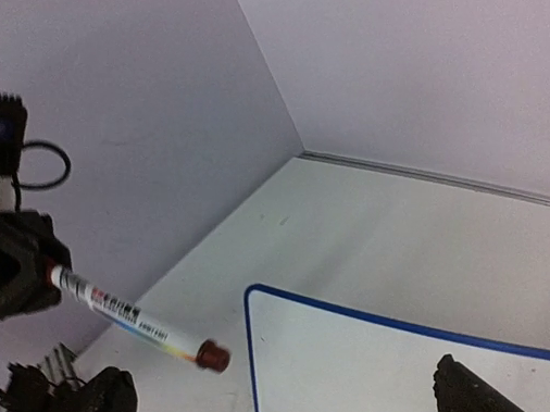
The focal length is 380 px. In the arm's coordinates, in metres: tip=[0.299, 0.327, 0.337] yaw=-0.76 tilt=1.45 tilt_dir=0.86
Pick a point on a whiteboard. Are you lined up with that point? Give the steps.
Whiteboard: pixel (344, 376)
Where the gripper would land if it went straight down: below the picture
Error right in the picture ≈ -0.023 m
Error up in the picture ≈ 0.107 m
Picture right, in the arm's axes = (cos(yaw), sin(yaw)) = (cos(-0.76), sin(-0.76)) = (0.725, -0.689)
Picture up, in the arm's axes = (-sin(yaw), cos(yaw)) = (0.689, 0.725)
Move = error right × picture right + error up × picture up = -0.023 × (0.725, -0.689) + 0.107 × (0.689, 0.725) = (0.057, 0.093) m
Target = tip + move = (0.299, 0.327) + (0.057, 0.093) = (0.356, 0.420) m
Length of the move = √(0.057² + 0.093²) = 0.109 m
Lined up (within 0.02 m)? 0.109 ≥ 0.02, so no
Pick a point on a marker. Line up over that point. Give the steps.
Marker: pixel (205, 353)
Where the gripper would land if it went straight down: below the picture
Error right in the picture ≈ -0.024 m
Error up in the picture ≈ 0.013 m
Picture right, in the arm's axes = (cos(yaw), sin(yaw)) = (cos(-0.76), sin(-0.76)) = (0.725, -0.689)
Picture up, in the arm's axes = (-sin(yaw), cos(yaw)) = (0.689, 0.725)
Move = error right × picture right + error up × picture up = -0.024 × (0.725, -0.689) + 0.013 × (0.689, 0.725) = (-0.008, 0.026) m
Target = tip + move = (0.299, 0.327) + (-0.008, 0.026) = (0.291, 0.353) m
Length of the move = √((-0.008)² + 0.026²) = 0.027 m
Lined up before the move (within 0.02 m)? 0.027 ≥ 0.02, so no
